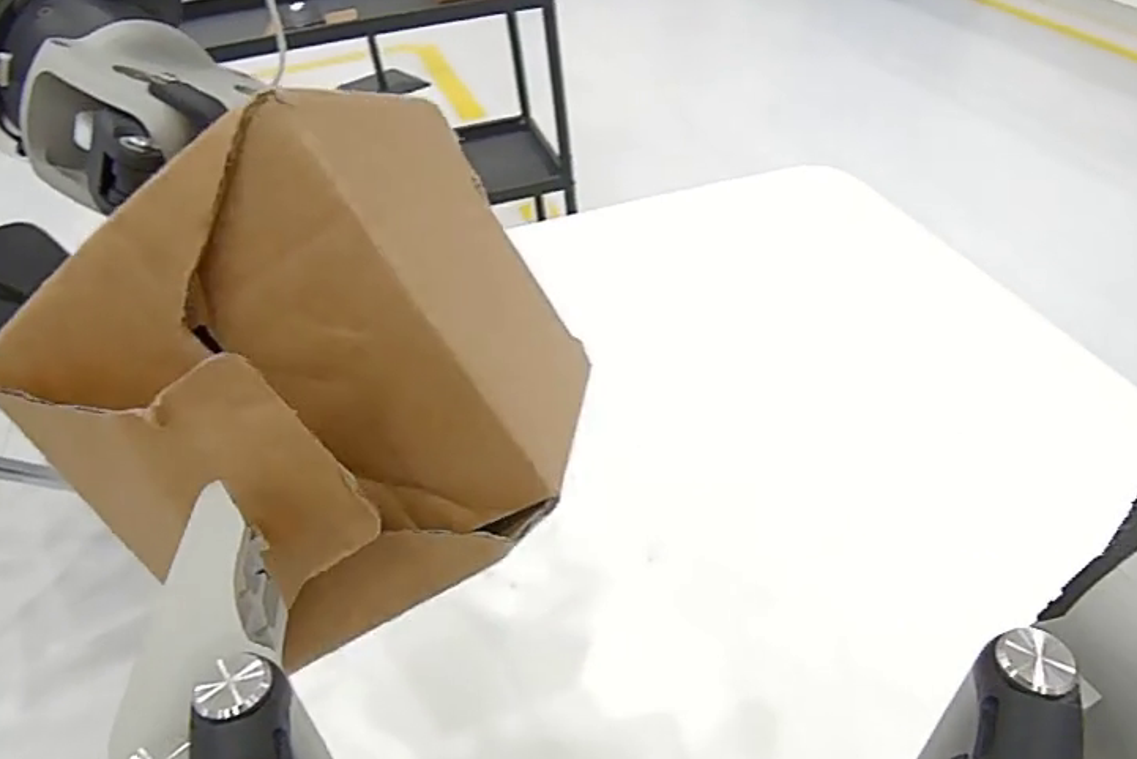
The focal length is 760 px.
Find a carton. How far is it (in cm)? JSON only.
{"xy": [308, 321], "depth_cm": 14.1}
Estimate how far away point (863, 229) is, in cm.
65.7
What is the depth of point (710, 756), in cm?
35.0
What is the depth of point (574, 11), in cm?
323.4
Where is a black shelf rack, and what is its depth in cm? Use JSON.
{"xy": [525, 164], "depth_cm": 153.9}
